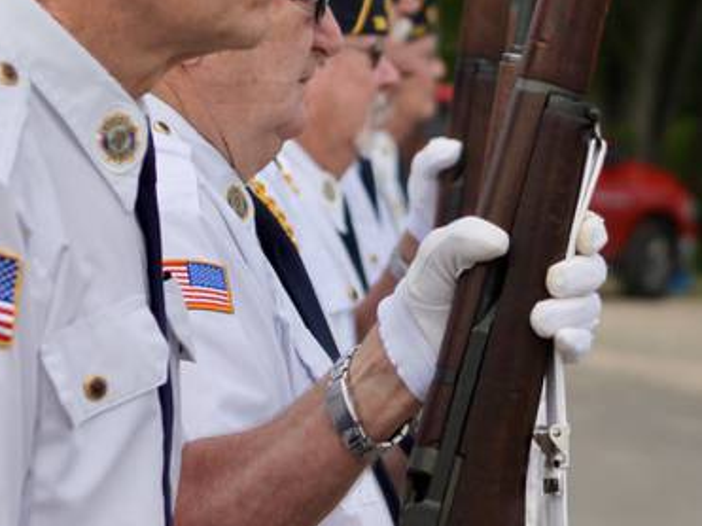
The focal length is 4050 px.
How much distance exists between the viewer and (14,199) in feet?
10.5

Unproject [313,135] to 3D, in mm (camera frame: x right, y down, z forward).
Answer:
(-72, -241, 7656)

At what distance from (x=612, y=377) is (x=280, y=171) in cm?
2127

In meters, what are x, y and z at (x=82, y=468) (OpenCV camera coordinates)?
(-0.22, 0.17, 3.34)

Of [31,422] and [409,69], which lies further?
[409,69]

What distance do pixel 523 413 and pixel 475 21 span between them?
406cm

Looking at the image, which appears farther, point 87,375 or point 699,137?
point 699,137

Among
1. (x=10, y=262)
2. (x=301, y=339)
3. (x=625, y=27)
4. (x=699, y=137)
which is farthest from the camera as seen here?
(x=699, y=137)

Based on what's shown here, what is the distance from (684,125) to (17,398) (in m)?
62.3

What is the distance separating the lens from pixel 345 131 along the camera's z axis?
7726mm

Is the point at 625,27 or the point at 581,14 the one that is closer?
the point at 581,14

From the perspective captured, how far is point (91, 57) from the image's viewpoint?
3527mm

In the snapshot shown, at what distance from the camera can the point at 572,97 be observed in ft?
13.7

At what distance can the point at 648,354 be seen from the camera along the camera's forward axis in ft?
100

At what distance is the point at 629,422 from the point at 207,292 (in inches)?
770

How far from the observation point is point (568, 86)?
4178 millimetres

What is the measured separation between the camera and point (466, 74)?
8.16 meters

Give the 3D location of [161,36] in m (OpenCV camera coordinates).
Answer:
(-0.17, -0.20, 3.64)

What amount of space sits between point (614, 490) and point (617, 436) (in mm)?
3154

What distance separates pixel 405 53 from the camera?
31.2ft

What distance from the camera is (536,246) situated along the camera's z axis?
4084mm

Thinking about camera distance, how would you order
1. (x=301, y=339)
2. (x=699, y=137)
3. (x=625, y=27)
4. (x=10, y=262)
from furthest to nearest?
(x=699, y=137), (x=625, y=27), (x=301, y=339), (x=10, y=262)

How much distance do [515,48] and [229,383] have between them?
1275 millimetres
